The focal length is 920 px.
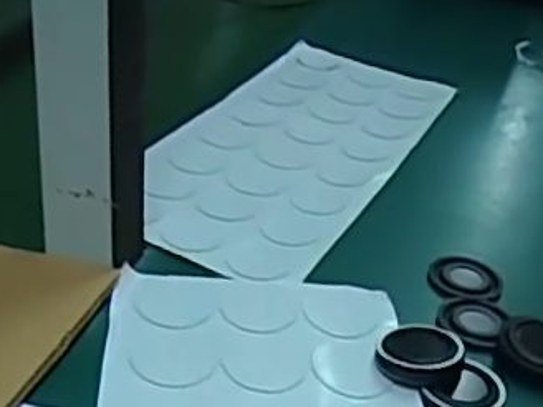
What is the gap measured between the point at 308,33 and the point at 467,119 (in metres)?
0.329

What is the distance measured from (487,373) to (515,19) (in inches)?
23.88

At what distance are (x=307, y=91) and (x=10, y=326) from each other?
1.141ft

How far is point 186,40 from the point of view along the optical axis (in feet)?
3.201

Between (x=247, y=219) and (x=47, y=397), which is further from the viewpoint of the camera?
(x=247, y=219)

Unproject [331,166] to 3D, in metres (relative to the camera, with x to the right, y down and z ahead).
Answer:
(0.039, -0.024, 0.597)

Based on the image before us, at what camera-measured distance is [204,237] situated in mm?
503

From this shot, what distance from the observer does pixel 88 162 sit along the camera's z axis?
0.428 metres

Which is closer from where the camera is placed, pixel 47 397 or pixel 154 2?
pixel 47 397

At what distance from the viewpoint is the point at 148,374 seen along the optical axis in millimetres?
406

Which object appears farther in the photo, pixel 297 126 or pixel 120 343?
pixel 297 126

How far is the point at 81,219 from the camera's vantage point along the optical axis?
0.444 meters

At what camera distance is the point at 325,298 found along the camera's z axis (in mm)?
468

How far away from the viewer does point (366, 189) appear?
578mm

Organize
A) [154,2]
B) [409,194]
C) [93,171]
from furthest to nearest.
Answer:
[154,2], [409,194], [93,171]

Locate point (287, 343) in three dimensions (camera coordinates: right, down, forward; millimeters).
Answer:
(7, 66, 437)

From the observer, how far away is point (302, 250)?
51.2cm

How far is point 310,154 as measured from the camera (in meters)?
0.608

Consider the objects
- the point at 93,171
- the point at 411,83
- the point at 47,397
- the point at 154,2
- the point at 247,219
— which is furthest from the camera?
the point at 154,2

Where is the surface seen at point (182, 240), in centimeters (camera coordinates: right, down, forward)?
(-4.8, 2.0, 49.6)

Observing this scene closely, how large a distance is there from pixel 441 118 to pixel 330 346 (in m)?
0.289

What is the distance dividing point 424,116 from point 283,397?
0.328 meters

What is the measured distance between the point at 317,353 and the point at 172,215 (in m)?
0.133
